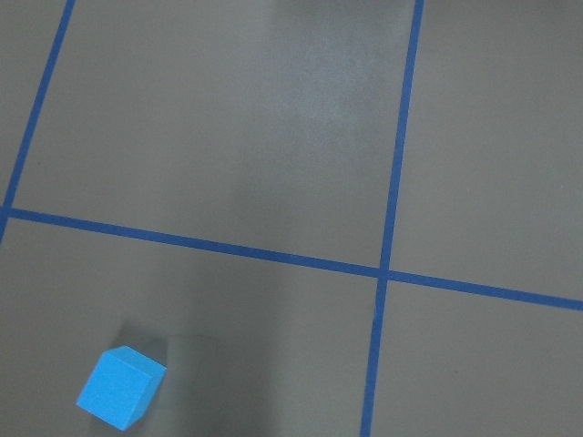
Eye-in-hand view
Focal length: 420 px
Distance of the surface at (227, 23) from the lens? Report lengths in inches.
Answer:
19.1
Please verify whether the lens is less than 40 inches from the surface at (379, 33). Return a boolean.
Answer:
true
What's the range from the camera to the surface at (8, 268)? Report lengths in inches.
Answer:
17.0
Tell me how far into the scene the surface at (150, 342) sits, measured from the camera. Report lengths in inches.
Answer:
16.6
Would the surface at (256, 346) be more than 7.8 inches from the camera in this shot? Return a boolean.
Answer:
true
Could you estimate how far the surface at (51, 28) is from the camera? Report lengths in inches.
Answer:
19.0
Tell me the distance from the viewpoint to the surface at (363, 46). Report lengths in inches.
Answer:
18.9
